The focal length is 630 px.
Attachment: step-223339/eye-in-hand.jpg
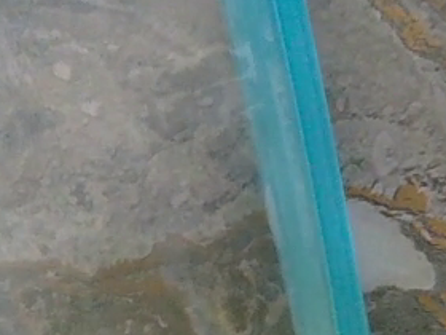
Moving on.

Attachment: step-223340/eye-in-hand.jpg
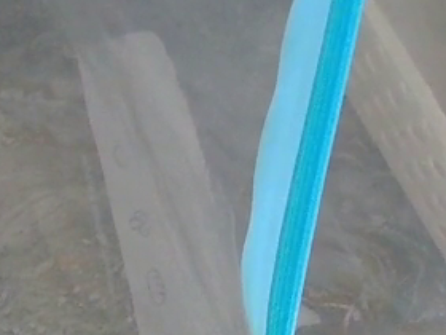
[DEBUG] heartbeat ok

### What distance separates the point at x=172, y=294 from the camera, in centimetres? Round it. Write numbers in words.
Twenty-six centimetres

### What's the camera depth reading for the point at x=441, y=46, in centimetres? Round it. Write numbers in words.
Twenty-seven centimetres

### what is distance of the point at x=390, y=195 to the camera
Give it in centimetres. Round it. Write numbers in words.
Twenty-seven centimetres

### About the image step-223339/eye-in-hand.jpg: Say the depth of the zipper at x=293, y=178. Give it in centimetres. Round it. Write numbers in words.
Ten centimetres

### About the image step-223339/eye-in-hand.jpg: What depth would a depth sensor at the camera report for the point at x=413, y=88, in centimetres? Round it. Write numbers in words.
Ten centimetres

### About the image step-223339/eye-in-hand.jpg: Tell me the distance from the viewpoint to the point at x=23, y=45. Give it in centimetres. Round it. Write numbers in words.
Ten centimetres

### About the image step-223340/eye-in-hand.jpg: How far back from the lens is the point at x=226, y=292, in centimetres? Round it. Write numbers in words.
Twenty-six centimetres

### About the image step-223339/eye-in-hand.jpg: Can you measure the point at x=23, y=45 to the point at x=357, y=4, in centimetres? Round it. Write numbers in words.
Five centimetres

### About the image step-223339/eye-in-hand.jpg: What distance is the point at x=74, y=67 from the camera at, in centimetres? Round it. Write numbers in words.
Ten centimetres

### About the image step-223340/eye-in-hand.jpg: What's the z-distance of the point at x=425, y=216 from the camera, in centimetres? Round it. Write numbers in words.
Twenty-six centimetres

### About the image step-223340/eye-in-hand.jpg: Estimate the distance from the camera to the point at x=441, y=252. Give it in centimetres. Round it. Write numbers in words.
Twenty-six centimetres

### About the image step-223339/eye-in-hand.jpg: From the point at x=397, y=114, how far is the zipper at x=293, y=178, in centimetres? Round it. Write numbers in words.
Two centimetres

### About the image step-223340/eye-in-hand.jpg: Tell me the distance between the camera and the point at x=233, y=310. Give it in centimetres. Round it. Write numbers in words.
Twenty-six centimetres

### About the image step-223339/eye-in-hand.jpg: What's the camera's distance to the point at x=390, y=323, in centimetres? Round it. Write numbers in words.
Ten centimetres

